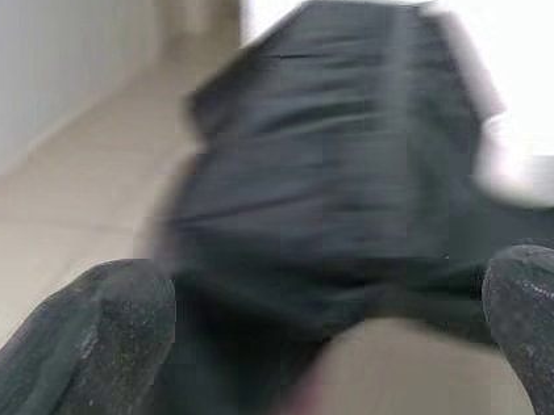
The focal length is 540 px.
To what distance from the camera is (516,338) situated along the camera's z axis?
0.09 metres

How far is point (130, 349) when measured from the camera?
8.2 centimetres

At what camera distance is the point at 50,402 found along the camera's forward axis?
6.1 centimetres

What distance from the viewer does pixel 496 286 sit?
98 mm

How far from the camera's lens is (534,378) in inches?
3.30

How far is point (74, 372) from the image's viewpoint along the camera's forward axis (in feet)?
0.21

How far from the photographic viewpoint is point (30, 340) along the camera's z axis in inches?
2.74

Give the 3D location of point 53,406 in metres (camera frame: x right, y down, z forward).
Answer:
(-0.026, 0.023, 0.061)

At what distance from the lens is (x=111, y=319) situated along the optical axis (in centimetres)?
7.6

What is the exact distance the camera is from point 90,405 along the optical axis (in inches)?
2.68

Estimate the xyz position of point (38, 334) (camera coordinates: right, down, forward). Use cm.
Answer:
(-3.1, 1.7, 7.1)

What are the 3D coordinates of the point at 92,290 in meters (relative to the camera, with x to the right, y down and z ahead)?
(-0.027, 0.013, 0.080)
